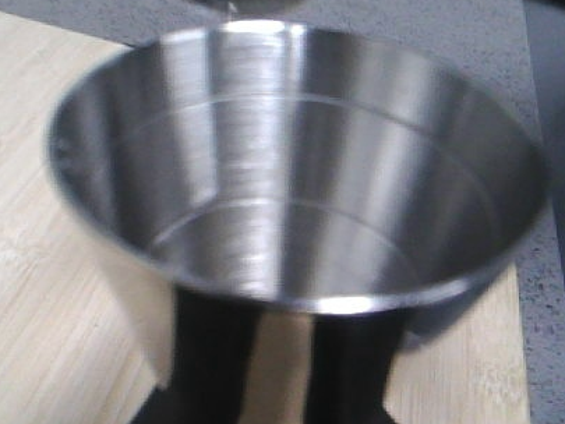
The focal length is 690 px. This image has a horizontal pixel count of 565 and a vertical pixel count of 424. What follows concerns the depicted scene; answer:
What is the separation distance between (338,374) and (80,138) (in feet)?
0.124

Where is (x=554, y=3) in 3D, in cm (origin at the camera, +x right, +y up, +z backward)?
(4.6, 3.6, -12.0)

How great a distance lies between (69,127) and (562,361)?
0.776ft

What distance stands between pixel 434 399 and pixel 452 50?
0.972 ft

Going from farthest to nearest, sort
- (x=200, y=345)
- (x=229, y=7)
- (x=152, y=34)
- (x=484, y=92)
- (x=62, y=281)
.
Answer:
(x=152, y=34)
(x=62, y=281)
(x=229, y=7)
(x=484, y=92)
(x=200, y=345)

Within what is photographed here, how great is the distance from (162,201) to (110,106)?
0.017 m

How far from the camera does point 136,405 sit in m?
0.191

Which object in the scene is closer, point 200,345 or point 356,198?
point 200,345

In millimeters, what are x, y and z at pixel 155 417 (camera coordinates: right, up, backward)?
(-15, -25, -83)

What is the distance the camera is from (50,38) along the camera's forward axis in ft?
1.096

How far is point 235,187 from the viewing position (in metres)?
0.099

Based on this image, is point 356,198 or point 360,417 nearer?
point 360,417

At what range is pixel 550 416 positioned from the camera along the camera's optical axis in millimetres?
240

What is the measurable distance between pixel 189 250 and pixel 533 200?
0.154 ft

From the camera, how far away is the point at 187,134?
3.58 inches

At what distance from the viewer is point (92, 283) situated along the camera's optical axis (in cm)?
22.1

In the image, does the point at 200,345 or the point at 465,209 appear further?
the point at 465,209

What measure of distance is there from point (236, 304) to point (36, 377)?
16.0 centimetres

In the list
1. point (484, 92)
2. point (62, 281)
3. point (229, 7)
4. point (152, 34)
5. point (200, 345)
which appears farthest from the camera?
point (152, 34)

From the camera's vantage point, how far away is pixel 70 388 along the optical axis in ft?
0.630

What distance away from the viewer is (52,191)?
25.2 cm

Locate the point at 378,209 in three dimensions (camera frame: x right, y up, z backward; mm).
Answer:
(14, 0, -101)

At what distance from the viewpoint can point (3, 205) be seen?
241 mm
